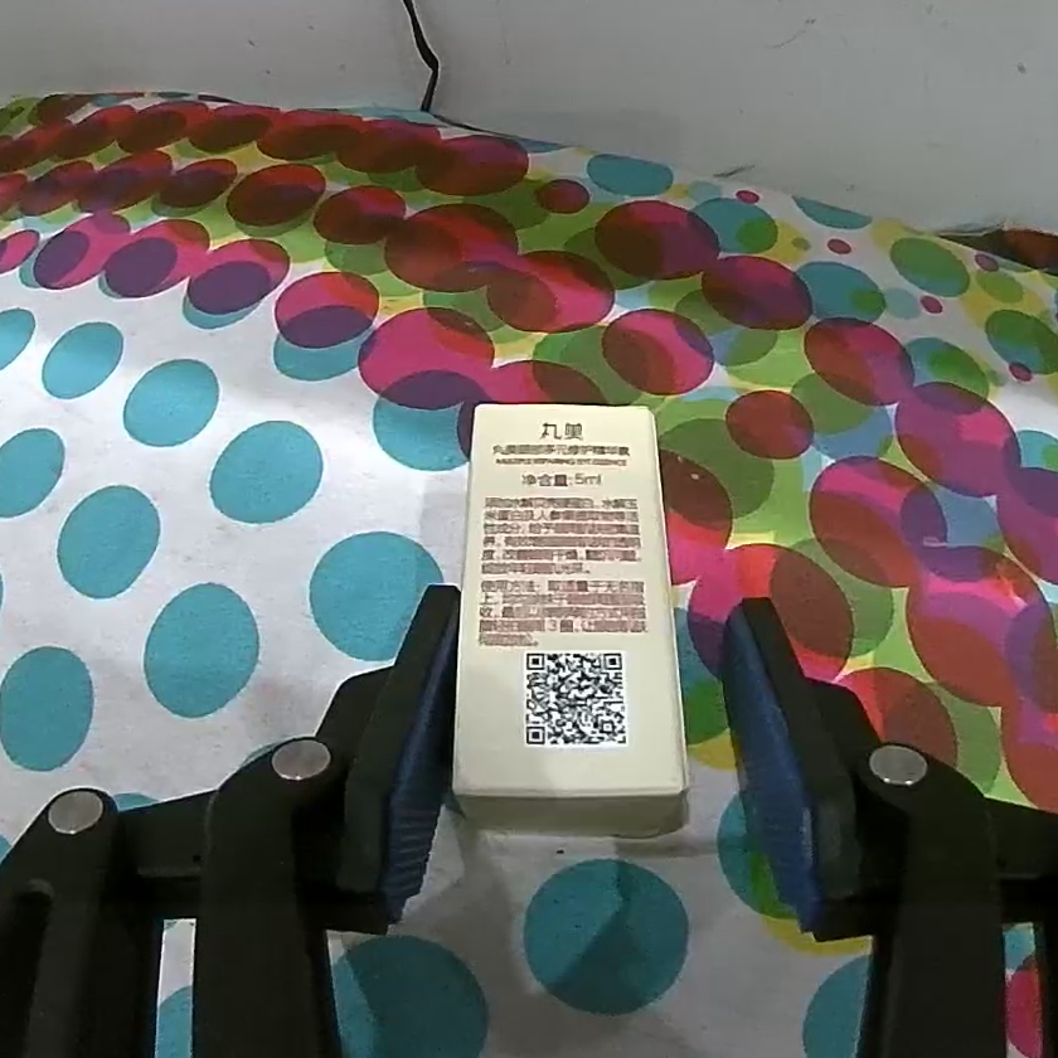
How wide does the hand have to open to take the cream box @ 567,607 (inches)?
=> 1.1 in
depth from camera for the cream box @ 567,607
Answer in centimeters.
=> 10.4 cm
